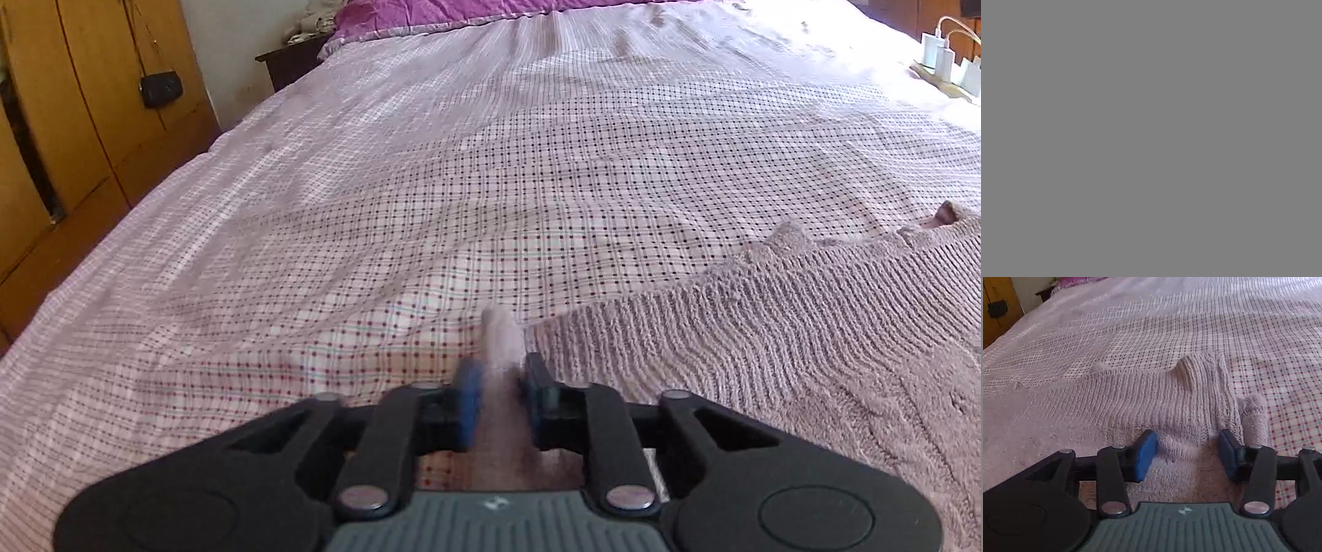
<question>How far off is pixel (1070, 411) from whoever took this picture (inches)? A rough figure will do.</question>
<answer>Roughly 10 inches.</answer>
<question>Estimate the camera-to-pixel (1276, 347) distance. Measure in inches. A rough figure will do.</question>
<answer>Roughly 9 inches.</answer>
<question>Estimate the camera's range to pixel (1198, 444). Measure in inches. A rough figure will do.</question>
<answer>Roughly 6 inches.</answer>
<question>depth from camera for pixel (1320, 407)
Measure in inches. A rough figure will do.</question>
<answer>Roughly 6 inches.</answer>
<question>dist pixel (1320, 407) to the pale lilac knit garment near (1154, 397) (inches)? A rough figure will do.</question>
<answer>Roughly 6 inches.</answer>
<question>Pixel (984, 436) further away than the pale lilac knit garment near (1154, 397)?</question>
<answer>Yes.</answer>
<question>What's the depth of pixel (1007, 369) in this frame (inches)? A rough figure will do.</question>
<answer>Roughly 17 inches.</answer>
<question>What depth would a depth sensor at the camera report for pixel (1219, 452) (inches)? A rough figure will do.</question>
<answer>Roughly 6 inches.</answer>
